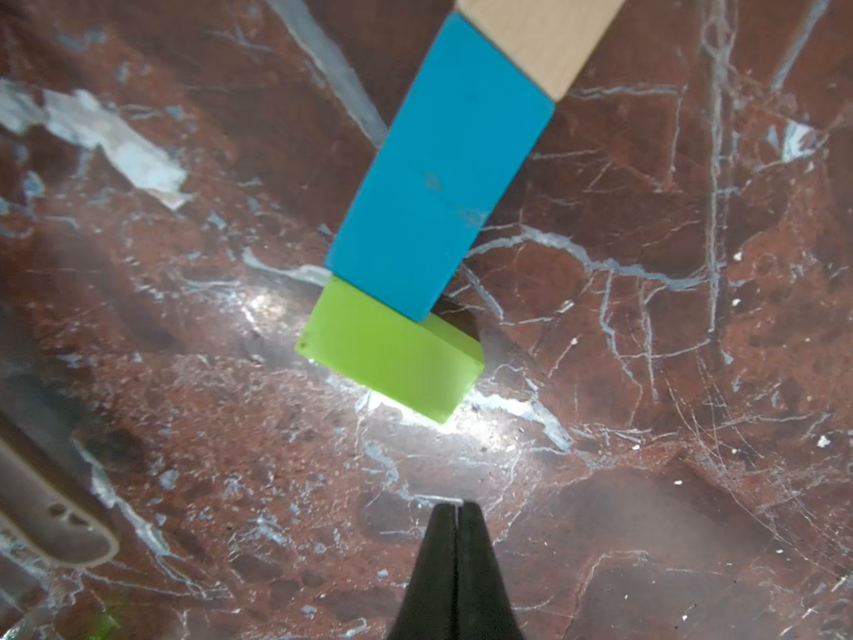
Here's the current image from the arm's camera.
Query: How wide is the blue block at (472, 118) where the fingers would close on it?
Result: approximately 29 millimeters
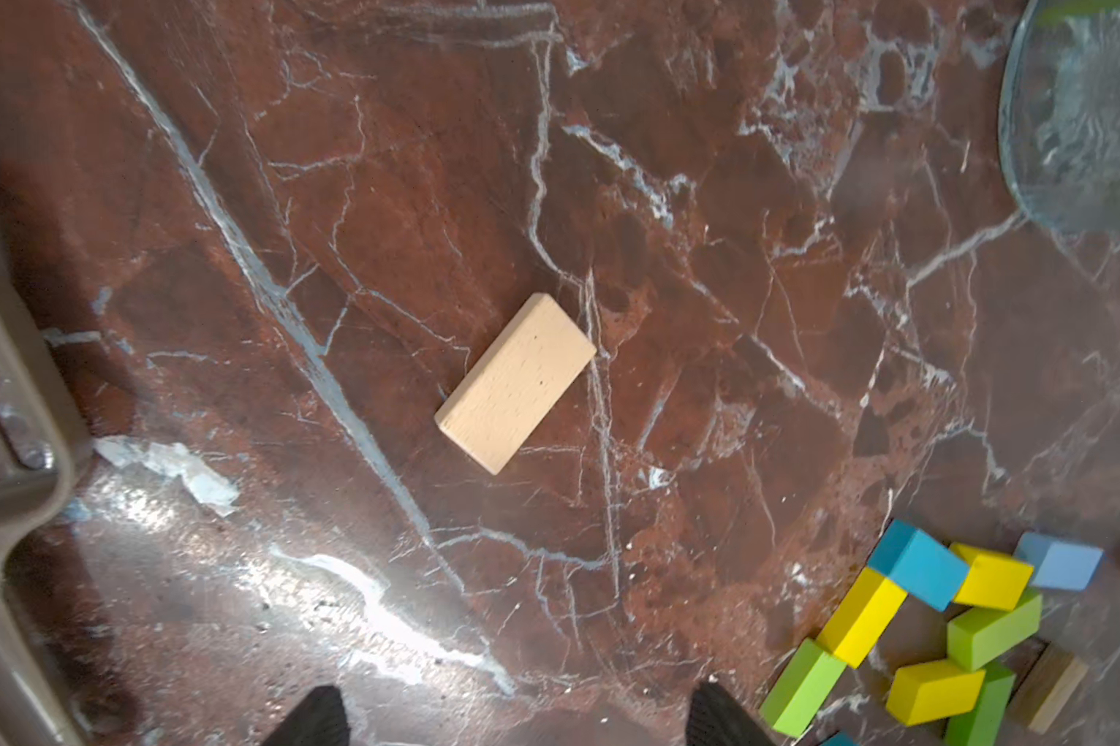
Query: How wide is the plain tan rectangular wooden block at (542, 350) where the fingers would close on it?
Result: approximately 31 millimeters
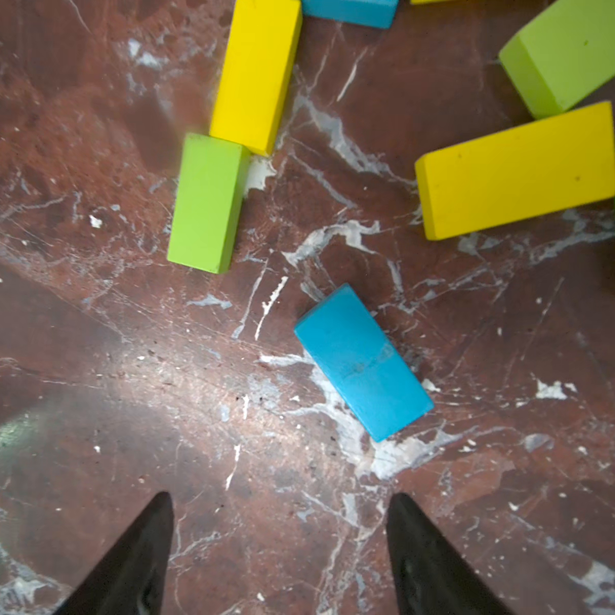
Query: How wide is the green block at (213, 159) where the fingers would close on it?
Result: approximately 27 millimeters
